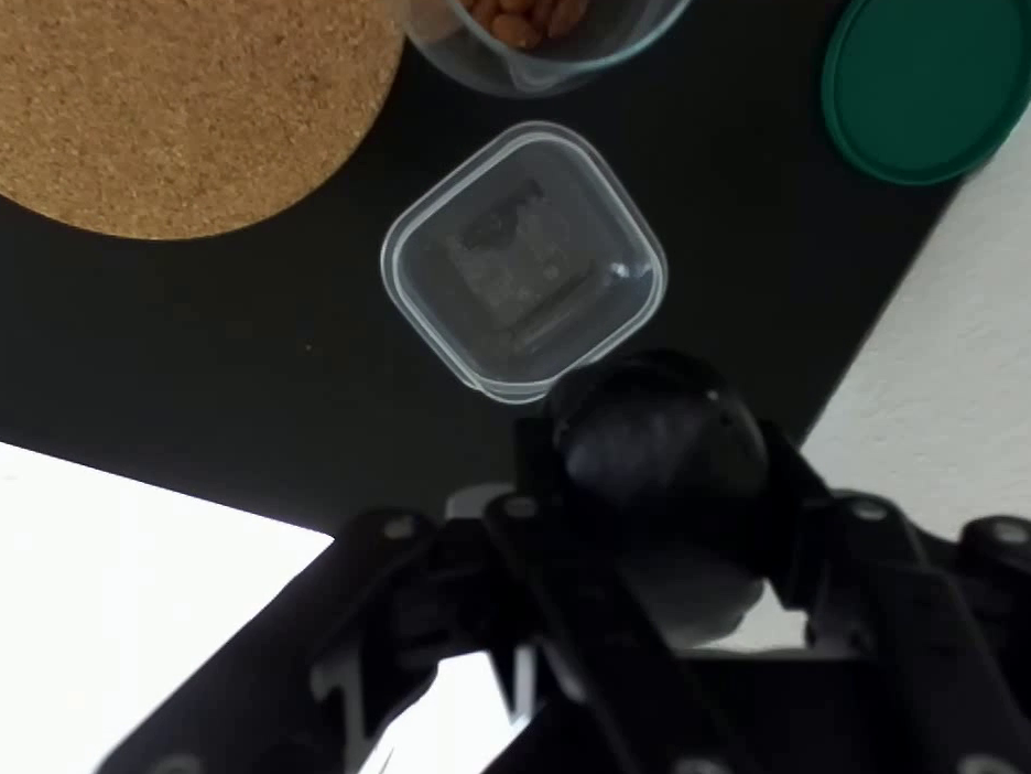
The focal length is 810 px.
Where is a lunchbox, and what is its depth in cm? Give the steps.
Pixel: (545, 266)
Edges: (425, 342), (624, 190)
Span in the image = √((624 - 425)² + (342 - 190)²) = 250 px
Real span ≈ 9.3 cm
Depth = focal length × real span / span in the image = 810 × 9.3 / 250 = 30.1 cm
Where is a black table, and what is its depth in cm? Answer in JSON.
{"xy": [117, 328], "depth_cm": 32.0}
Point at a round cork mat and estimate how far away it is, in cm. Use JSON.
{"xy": [138, 108], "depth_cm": 28.2}
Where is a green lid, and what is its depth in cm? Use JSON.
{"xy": [936, 78], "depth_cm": 32.3}
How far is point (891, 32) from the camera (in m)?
0.314
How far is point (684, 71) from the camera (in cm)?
31.1
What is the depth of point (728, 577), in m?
0.142
